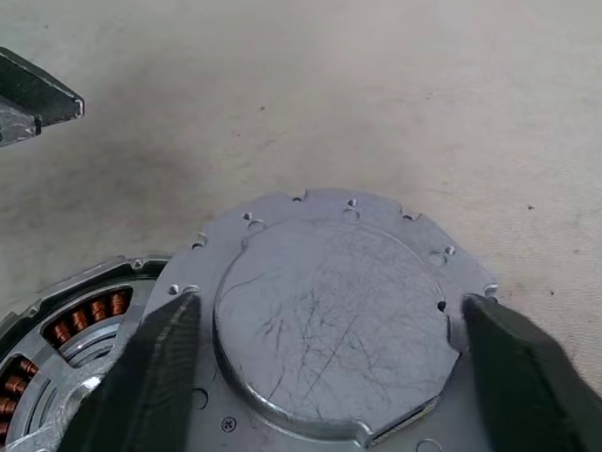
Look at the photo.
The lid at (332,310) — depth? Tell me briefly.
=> The distance from the camera to the lid at (332,310) is 9.9 centimeters.
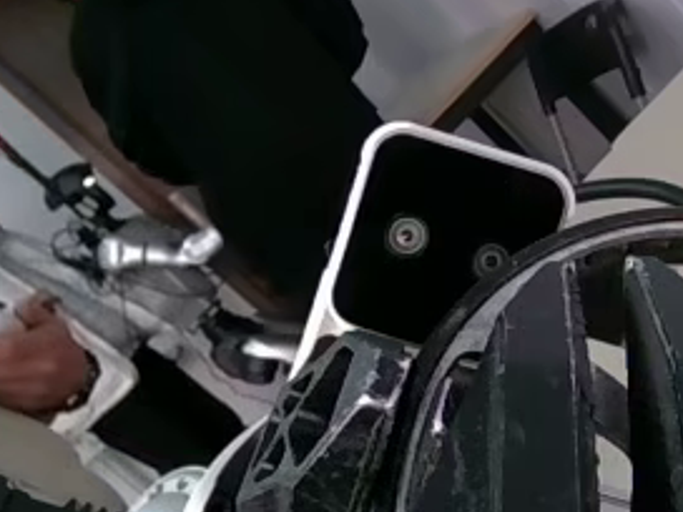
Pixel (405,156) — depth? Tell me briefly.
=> The distance from the camera to pixel (405,156) is 18.8 centimeters.
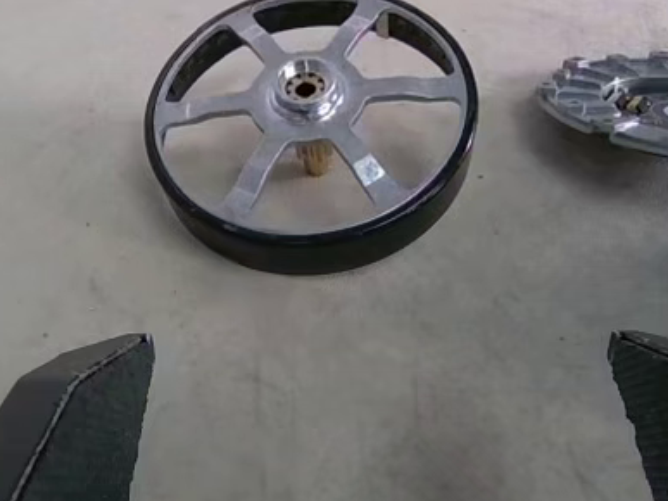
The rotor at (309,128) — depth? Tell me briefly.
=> The distance from the camera to the rotor at (309,128) is 15.0 centimeters.
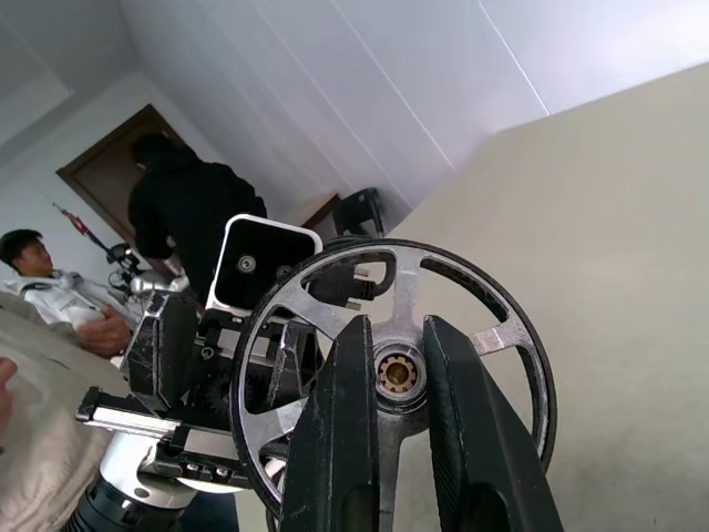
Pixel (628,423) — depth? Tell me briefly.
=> The distance from the camera to pixel (628,423) is 24.3 centimeters.
